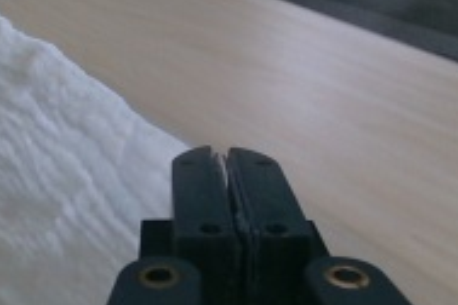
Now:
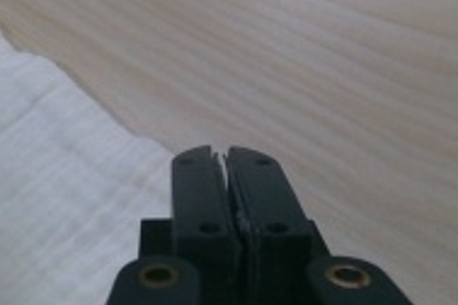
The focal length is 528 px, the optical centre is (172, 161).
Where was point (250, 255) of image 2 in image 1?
on the gripper
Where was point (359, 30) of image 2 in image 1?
out of view
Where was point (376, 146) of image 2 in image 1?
out of view
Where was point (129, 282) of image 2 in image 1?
on the gripper
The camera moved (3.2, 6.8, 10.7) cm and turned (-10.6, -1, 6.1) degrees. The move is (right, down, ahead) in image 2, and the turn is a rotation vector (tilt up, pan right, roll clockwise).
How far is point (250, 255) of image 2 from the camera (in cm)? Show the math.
Same point in image 1: it moves with the camera, so can't triangulate
Depth by eye ≈ 8.0 cm
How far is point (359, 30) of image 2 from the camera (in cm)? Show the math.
Same point in image 1: out of view, so can't triangulate
Depth by eye ≈ 17.3 cm
